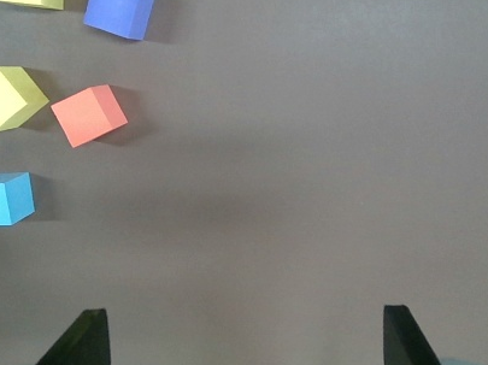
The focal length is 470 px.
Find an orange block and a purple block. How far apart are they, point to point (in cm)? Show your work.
Orange block: pixel (88, 113), depth ~ 59.2 cm
Purple block: pixel (118, 7), depth ~ 57.0 cm
Difference in the image plane ~ 13.7 cm
Depth difference = 59.2 - 57.0 = 2.2 cm
Straight-line distance = sqrt(difference in the image plane**2 + depth difference**2) = sqrt(13.7**2 + 2.2**2) = 13.9 cm
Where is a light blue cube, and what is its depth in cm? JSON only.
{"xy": [0, 198], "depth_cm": 60.6}
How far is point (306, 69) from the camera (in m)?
0.640
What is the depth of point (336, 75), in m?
0.641
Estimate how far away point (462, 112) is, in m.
0.646
